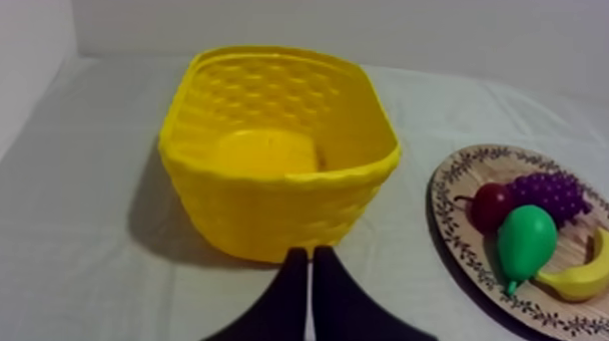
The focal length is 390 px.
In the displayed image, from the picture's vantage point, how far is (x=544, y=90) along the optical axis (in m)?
0.75

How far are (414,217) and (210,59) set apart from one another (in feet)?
0.93

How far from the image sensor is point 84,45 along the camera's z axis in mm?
615

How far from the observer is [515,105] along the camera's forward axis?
0.68 metres

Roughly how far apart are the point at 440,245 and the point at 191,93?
11.88 inches

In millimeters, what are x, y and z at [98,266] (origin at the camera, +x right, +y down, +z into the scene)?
(-187, 86, 308)

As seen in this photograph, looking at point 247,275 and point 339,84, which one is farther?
point 339,84

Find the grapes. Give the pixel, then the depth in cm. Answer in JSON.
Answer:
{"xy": [550, 193], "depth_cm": 39.4}

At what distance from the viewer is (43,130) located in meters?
0.45

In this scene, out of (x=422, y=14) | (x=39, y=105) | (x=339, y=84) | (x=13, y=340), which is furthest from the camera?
(x=422, y=14)

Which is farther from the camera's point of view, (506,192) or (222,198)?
(506,192)

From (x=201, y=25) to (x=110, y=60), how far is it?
182 millimetres

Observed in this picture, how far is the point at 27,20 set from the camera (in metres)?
0.43

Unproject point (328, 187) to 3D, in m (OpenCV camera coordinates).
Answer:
(0.016, 0.011, 0.270)

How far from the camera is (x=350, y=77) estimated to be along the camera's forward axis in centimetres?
43.4

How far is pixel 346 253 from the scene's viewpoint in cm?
36.1

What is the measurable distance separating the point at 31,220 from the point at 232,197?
0.812 feet

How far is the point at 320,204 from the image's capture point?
0.28 meters

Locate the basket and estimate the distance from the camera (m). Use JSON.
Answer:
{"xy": [273, 149], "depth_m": 0.467}
